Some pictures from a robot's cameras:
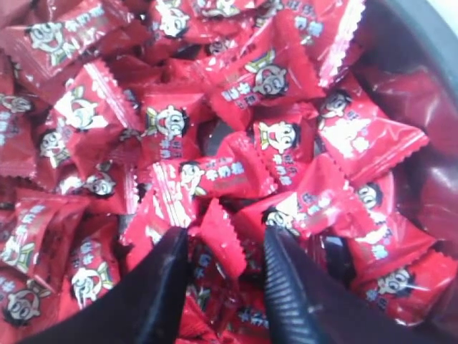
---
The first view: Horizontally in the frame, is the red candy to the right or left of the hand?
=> right
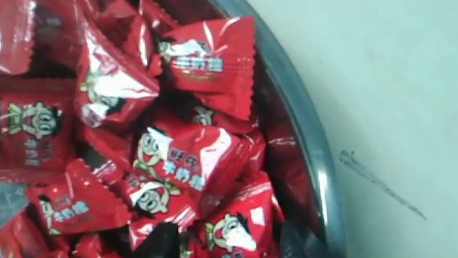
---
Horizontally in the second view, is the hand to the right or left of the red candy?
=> right
